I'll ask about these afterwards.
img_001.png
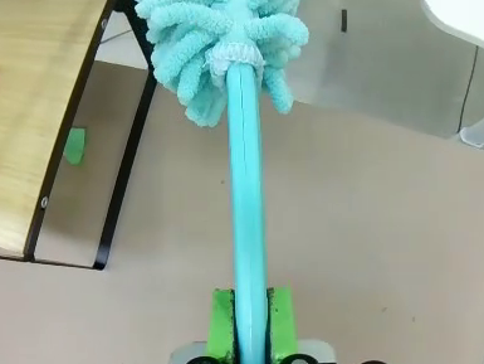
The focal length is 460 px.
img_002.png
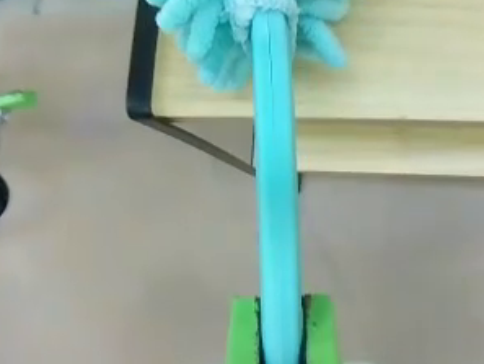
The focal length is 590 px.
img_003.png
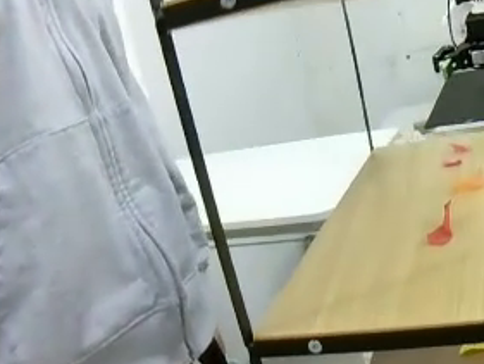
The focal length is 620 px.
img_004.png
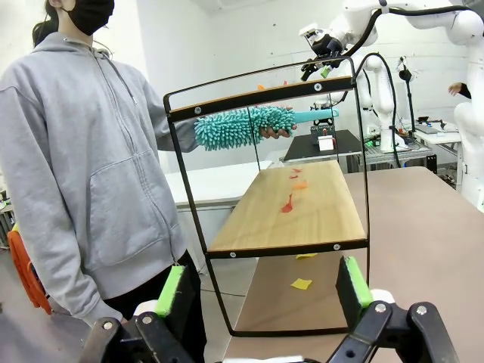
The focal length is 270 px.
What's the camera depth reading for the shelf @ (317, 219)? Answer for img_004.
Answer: Approximately 0.367 m.
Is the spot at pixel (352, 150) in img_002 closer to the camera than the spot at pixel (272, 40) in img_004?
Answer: Yes.
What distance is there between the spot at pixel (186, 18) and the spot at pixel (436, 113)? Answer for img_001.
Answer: Approximately 1.407 m.
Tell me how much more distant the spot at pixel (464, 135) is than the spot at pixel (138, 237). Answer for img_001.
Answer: Approximately 0.489 m.
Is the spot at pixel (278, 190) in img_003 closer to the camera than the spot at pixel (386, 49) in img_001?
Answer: Yes.
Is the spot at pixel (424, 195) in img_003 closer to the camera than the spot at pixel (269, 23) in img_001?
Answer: No.
